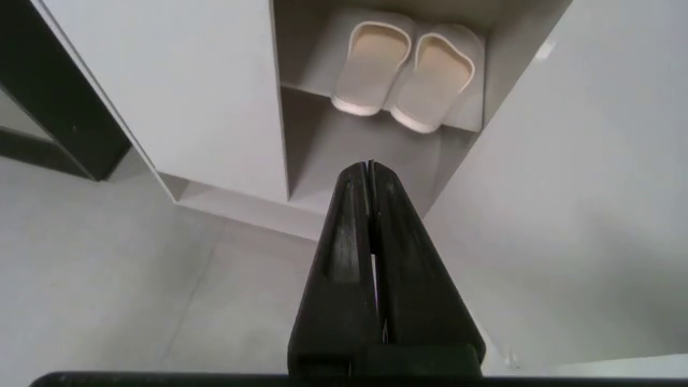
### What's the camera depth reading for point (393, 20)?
roughly 21.1 in

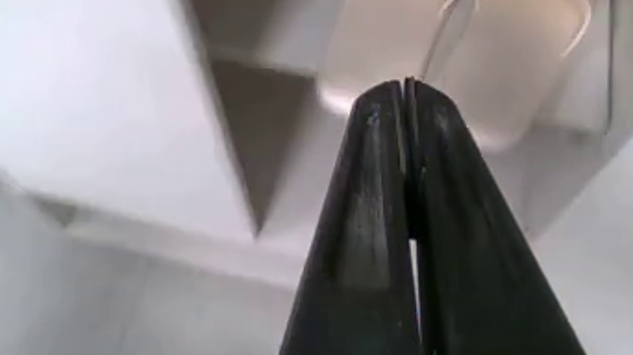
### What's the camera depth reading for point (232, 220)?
roughly 25.1 in

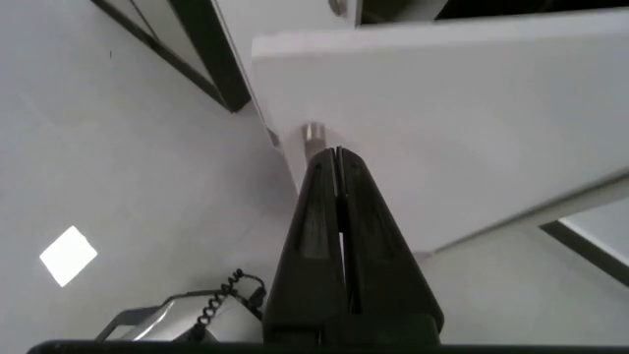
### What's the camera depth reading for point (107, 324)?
roughly 38.2 in

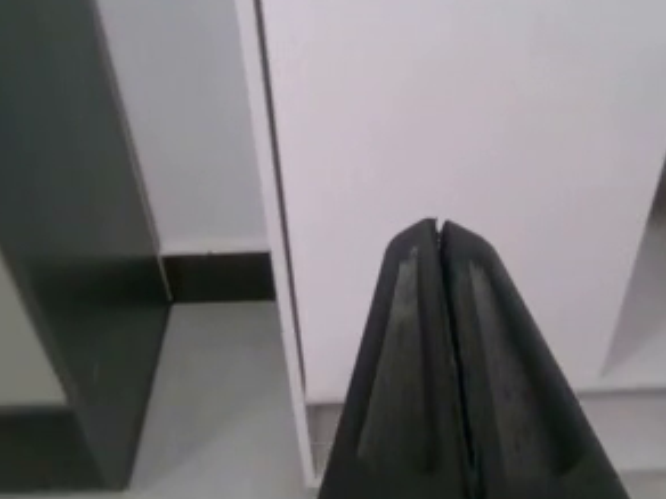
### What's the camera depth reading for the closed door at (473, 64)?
roughly 16.2 in

